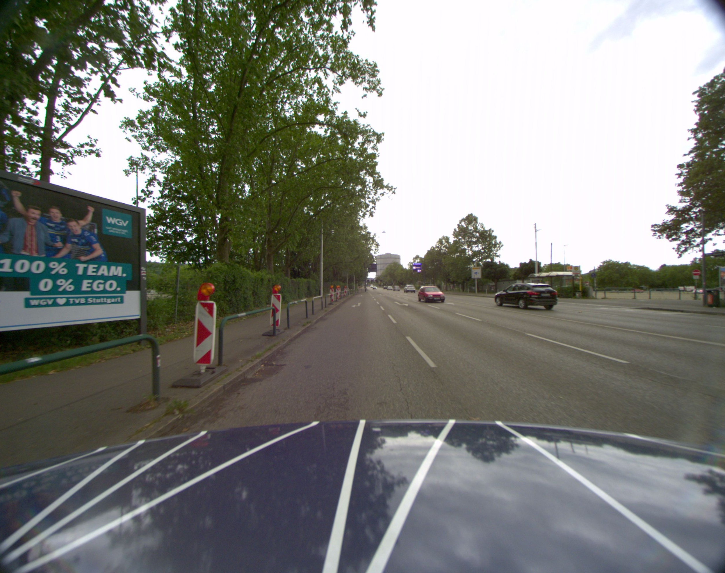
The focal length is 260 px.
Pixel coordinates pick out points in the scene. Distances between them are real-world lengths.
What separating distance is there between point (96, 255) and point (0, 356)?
2355 mm

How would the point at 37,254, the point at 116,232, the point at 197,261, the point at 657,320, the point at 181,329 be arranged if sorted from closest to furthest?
the point at 37,254 → the point at 116,232 → the point at 181,329 → the point at 657,320 → the point at 197,261

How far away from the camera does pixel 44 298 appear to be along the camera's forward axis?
16.3 feet

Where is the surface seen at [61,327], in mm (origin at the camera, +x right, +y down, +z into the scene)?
(-5837, 795, 5173)

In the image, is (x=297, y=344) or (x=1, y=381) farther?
(x=297, y=344)

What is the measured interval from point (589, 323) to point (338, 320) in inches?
407

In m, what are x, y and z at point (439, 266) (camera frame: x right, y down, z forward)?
(18.99, -4.88, 64.66)

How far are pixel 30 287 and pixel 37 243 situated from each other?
2.62 ft

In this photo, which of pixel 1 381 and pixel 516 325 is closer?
pixel 1 381

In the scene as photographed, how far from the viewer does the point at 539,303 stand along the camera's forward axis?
14.5 m

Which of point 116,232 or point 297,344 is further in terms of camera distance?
point 297,344

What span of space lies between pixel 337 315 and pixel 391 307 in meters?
5.14

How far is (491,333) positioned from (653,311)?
47.4ft

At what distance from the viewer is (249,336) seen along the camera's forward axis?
8.60 m

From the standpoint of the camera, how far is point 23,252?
15.6 ft

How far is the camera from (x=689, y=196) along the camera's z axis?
1733 cm

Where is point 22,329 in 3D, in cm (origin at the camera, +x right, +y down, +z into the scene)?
(-599, 75, 470)

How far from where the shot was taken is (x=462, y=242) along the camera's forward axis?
48327 millimetres

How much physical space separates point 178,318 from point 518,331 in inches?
455

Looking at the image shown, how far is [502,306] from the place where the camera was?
1829cm

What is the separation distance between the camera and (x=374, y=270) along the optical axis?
7173cm

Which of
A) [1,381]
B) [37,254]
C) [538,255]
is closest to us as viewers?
[1,381]

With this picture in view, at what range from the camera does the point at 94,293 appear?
5.68 m
